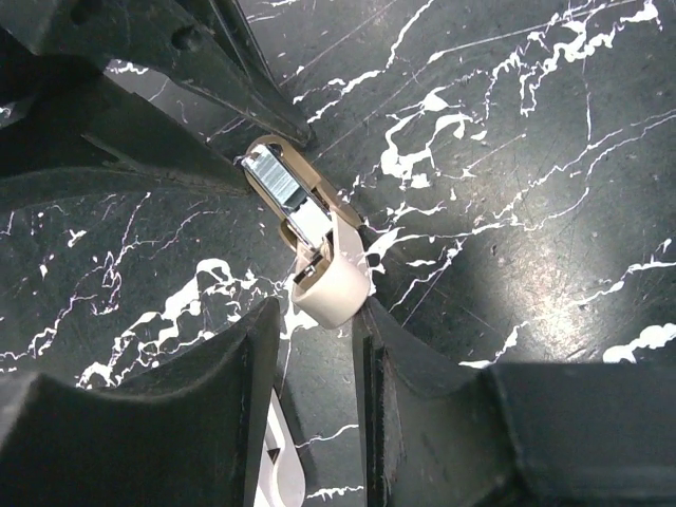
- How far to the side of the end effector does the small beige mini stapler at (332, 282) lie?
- Right: 0.6 cm
